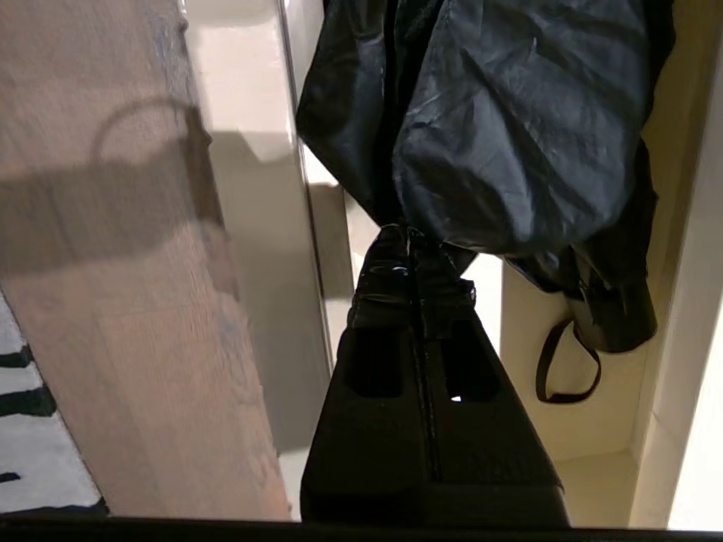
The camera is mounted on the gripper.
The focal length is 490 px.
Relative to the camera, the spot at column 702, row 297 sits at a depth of 13 centimetres.
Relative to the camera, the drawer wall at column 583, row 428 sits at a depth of 31 centimetres.
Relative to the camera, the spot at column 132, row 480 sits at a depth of 65 centimetres.
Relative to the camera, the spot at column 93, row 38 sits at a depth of 45 centimetres.
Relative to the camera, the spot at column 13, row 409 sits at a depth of 58 centimetres.
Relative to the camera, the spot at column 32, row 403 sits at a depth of 58 centimetres.
